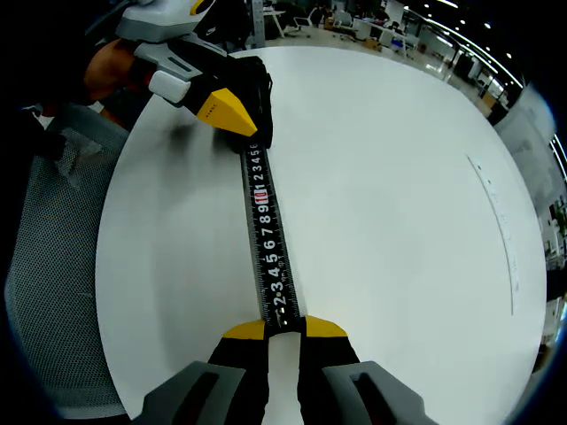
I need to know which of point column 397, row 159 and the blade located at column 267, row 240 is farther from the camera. point column 397, row 159
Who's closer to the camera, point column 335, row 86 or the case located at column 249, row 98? case located at column 249, row 98
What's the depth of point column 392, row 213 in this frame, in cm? 15.2
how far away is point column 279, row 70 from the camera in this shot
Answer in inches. 9.3
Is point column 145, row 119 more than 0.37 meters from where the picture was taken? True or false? False.
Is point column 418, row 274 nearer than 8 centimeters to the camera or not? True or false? False.
